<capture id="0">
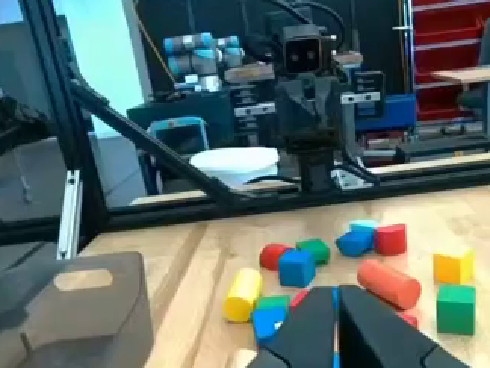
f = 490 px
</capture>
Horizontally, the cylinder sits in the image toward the right.
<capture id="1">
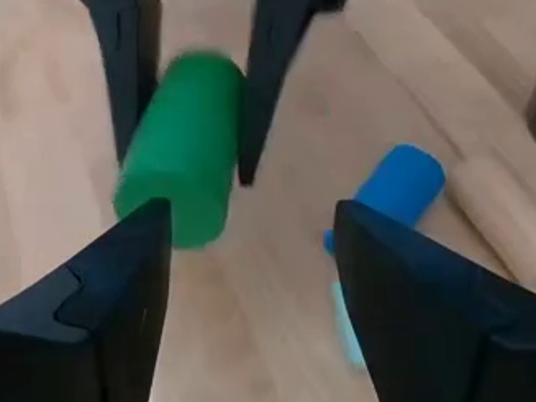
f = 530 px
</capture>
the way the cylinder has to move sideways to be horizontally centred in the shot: right.
